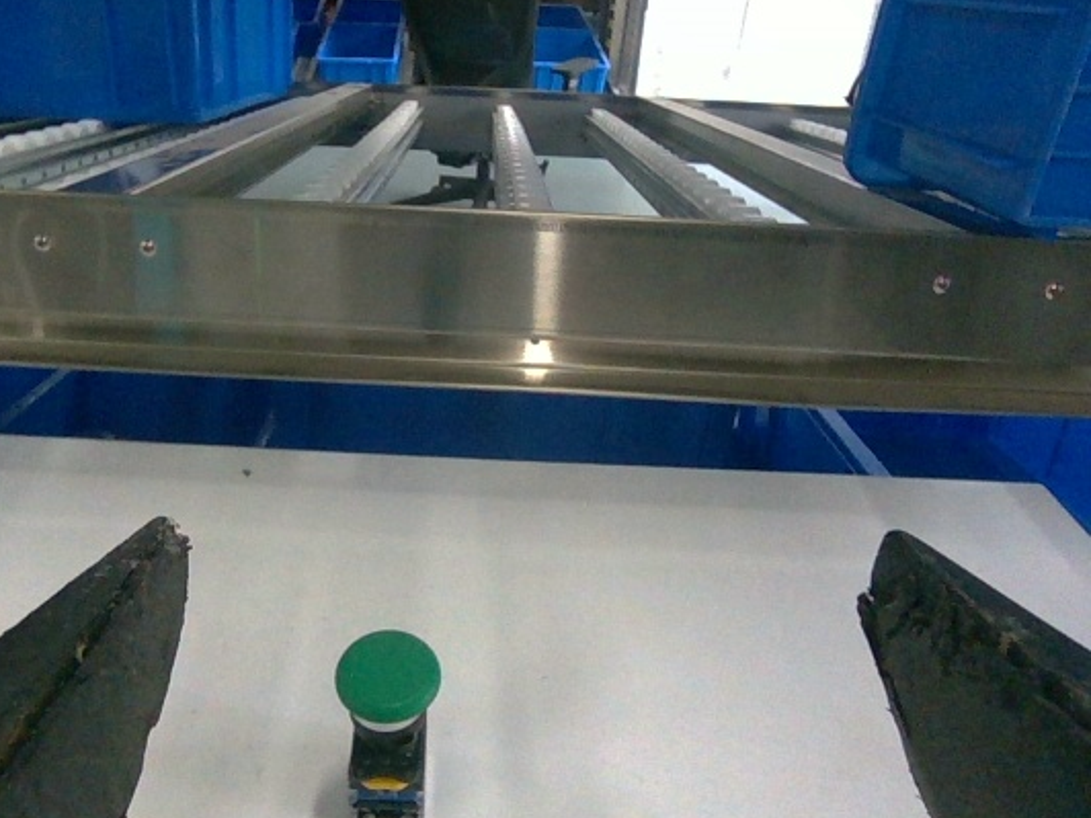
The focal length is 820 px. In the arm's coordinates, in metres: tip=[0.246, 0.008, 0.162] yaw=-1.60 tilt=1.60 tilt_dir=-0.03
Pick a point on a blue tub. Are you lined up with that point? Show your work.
Blue tub: pixel (989, 39)
Spot straight below the gripper: below the image
Offset right in the image ≈ 0.256 m
Offset up in the image ≈ 0.364 m
Image right, in the arm's axes = (cos(yaw), sin(yaw)) = (cos(-1.60), sin(-1.60)) = (-0.029, -1.000)
Image up, in the arm's axes = (-sin(yaw), cos(yaw)) = (1.000, -0.029)
Move = offset right * image right + offset up * image up = 0.256 * (-0.029, -1.000) + 0.364 * (1.000, -0.029) = (0.357, -0.267) m
Goal = tip + move = (0.246, 0.008) + (0.357, -0.267) = (0.603, -0.259) m
Length of the move = sqrt(0.357^2 + (-0.267)^2) = 0.446 m
Lined up (within 0.02 m)? 0.446 >= 0.02, so no
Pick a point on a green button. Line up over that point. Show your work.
Green button: pixel (388, 718)
Spot straight below the gripper: below the image
Offset right in the image ≈ -0.026 m
Offset up in the image ≈ 0.109 m
Image right, in the arm's axes = (cos(yaw), sin(yaw)) = (cos(-1.60), sin(-1.60)) = (-0.029, -1.000)
Image up, in the arm's axes = (-sin(yaw), cos(yaw)) = (1.000, -0.029)
Move = offset right * image right + offset up * image up = -0.026 * (-0.029, -1.000) + 0.109 * (1.000, -0.029) = (0.110, 0.023) m
Goal = tip + move = (0.246, 0.008) + (0.110, 0.023) = (0.356, 0.031) m
Length of the move = sqrt(0.110^2 + 0.023^2) = 0.112 m
Already lined up (within 0.02 m)? 0.112 >= 0.02, so no
